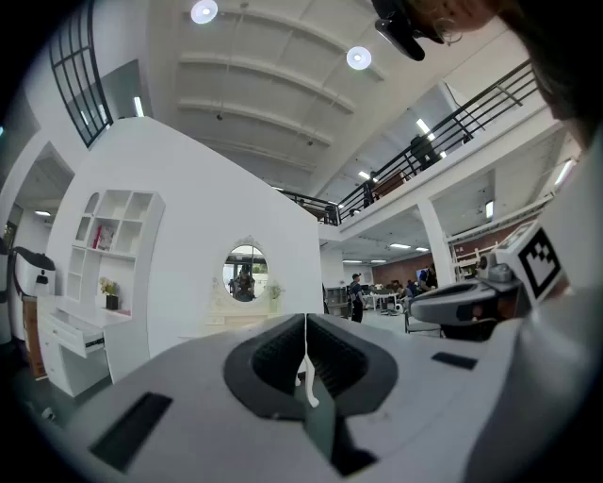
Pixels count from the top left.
Measured from the camera, the surface at (366, 130) is 3.40 m away.
A string stretched from the surface at (352, 183) to the surface at (341, 127) would measure 2.28 m.
In this image, the depth of the surface at (352, 183) is roughly 5.63 m.
